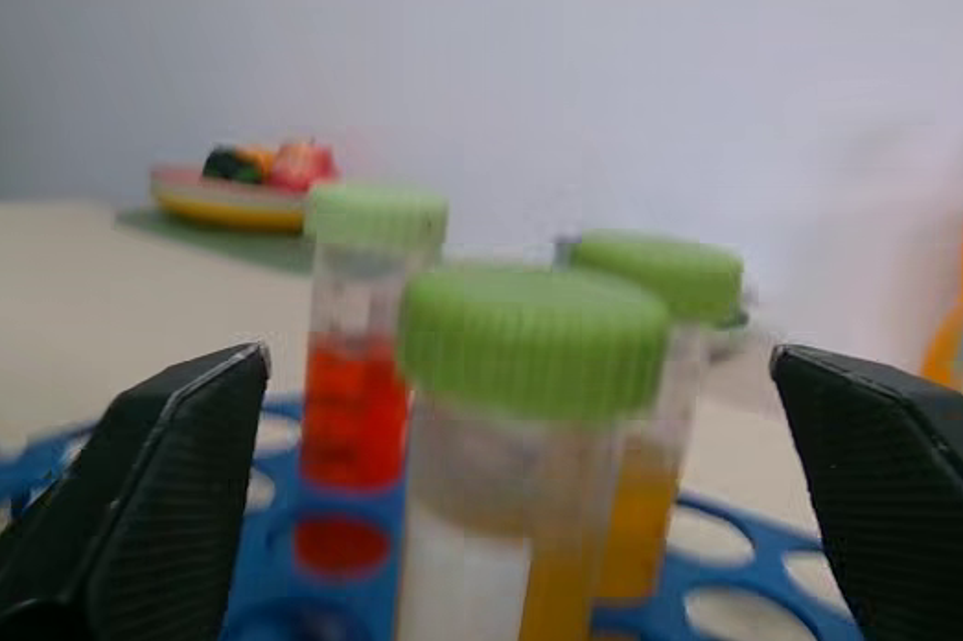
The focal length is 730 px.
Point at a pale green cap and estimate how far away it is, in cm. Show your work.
Pixel: (523, 341)
Endpoints: (400, 332), (661, 353)
Apparent span = √((661 - 400)² + (353 - 332)²) = 262 px
Actual span ≈ 3.1 cm
Depth = focal length × actual span / apparent span = 730 × 3.1 / 262 = 8.6 cm
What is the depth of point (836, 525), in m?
0.08
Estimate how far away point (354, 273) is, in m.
0.17
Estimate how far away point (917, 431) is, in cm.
7.0
